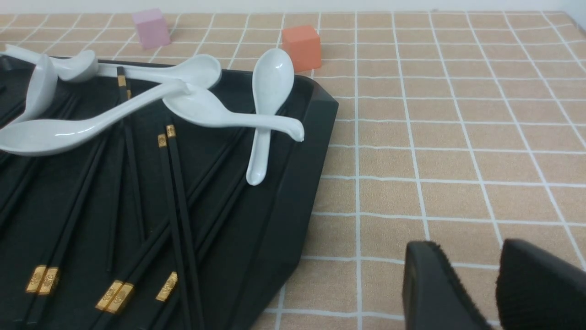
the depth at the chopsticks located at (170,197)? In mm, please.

~318 millimeters

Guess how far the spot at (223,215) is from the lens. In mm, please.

~308 millimeters

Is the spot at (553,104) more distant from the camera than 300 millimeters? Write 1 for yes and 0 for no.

1

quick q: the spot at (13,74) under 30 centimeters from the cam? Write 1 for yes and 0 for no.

0

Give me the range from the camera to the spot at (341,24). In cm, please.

~56 centimeters

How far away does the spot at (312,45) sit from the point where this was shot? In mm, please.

~455 millimeters

